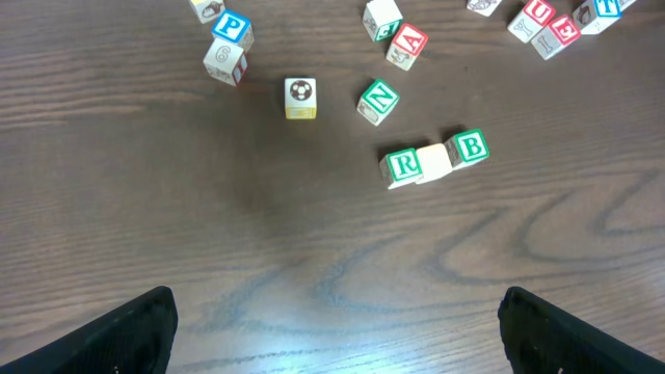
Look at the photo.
Question: Estimate the distance between the camera and the spot at (549,41). (in inches)
Answer: It's about 15 inches away.

Question: Estimate the distance between the camera and the spot at (624,206). (in inches)
Answer: It's about 15 inches away.

Question: Estimate the distance between the camera and the spot at (384,95). (in inches)
Answer: It's about 13 inches away.

Question: Estimate the distance between the camera and the spot at (112,35). (in inches)
Answer: It's about 14 inches away.

Question: Estimate the distance between the camera and the spot at (105,356). (in inches)
Answer: It's about 3 inches away.

Question: Estimate the distance between the camera and the spot at (536,183). (in inches)
Answer: It's about 14 inches away.

Question: the spot at (494,334) further than 20 inches from cam
Answer: No.

Question: How far are the spot at (384,95) and the spot at (549,41) from each other? (in inches)
Answer: The distance is about 8 inches.

